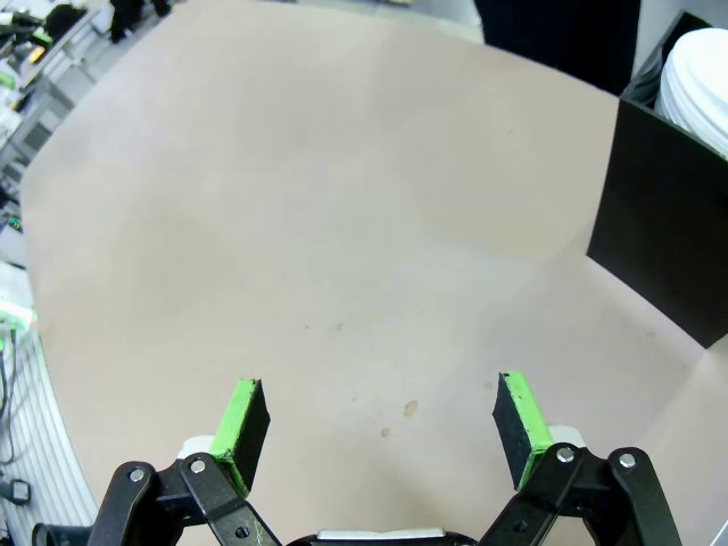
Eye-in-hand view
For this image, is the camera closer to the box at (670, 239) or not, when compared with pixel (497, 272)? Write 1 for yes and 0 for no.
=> 1
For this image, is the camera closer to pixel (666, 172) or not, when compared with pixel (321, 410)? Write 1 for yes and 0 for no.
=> 1
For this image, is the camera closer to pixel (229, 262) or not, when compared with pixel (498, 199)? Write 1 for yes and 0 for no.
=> 0
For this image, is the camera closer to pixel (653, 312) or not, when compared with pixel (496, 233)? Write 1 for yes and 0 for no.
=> 1
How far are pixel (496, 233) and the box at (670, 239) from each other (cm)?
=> Approx. 13 cm
